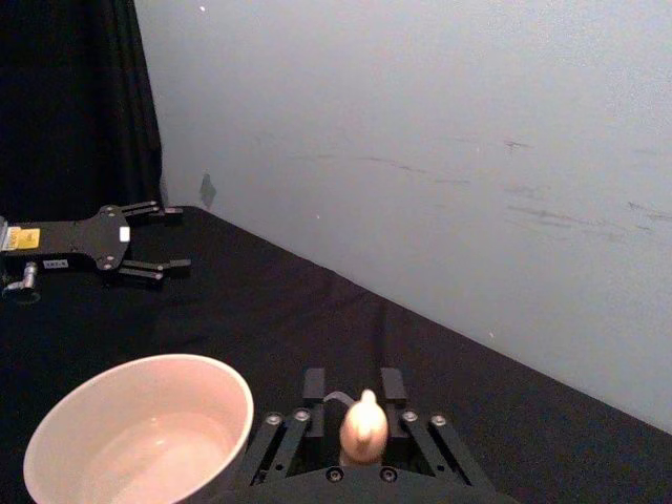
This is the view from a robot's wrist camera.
Q: How far away does the surface at x=228, y=44 sit from the point where this was shot?
A: Roughly 66.5 cm.
Q: How far is the surface at x=37, y=239 away from the surface at x=646, y=294?
A: Roughly 51.6 cm.
Q: please estimate depth for the surface at x=646, y=294
A: Roughly 34.0 cm.
Q: How far away from the viewer does the surface at x=462, y=223 sit?
A: Roughly 44.8 cm.
